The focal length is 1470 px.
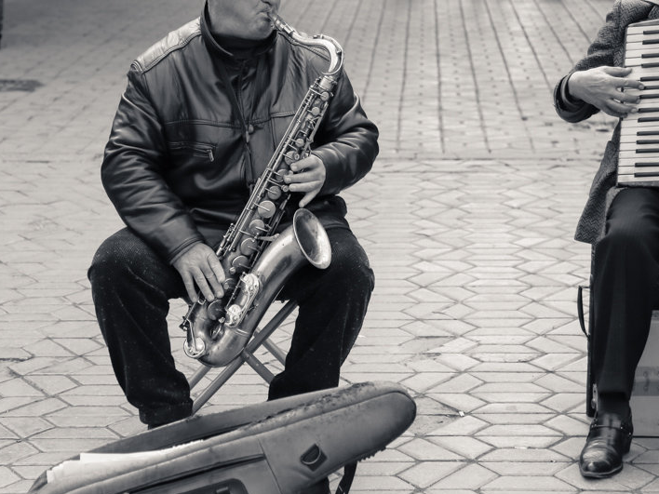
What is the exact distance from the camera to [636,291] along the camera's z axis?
3868mm

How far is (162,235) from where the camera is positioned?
149 inches

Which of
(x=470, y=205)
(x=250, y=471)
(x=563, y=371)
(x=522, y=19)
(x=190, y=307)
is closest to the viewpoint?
(x=250, y=471)

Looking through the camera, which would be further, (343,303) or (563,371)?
(563,371)

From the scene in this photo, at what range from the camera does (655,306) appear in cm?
402

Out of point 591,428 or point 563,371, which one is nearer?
point 591,428

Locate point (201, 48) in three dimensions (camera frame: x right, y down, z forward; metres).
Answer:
(-0.35, -0.54, 3.98)

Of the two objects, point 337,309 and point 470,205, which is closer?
point 337,309

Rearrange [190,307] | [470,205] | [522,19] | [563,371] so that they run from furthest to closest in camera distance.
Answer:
1. [522,19]
2. [470,205]
3. [563,371]
4. [190,307]

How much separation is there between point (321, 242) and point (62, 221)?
10.1ft

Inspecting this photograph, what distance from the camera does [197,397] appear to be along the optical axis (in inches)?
163

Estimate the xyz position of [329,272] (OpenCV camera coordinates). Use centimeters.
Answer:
(0, 6, 376)

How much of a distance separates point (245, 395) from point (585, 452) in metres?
1.13

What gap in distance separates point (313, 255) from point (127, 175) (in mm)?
562

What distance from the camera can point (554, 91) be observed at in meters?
4.19

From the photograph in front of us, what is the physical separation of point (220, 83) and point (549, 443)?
53.3 inches

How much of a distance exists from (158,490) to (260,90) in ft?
4.07

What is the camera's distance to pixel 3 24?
12984 mm

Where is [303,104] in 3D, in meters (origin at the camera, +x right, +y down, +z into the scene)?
(-0.07, -0.38, 3.90)

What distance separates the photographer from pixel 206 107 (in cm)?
395

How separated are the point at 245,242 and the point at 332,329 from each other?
0.32 metres

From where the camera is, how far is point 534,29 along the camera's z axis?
12.4 metres

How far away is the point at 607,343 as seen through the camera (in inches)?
154
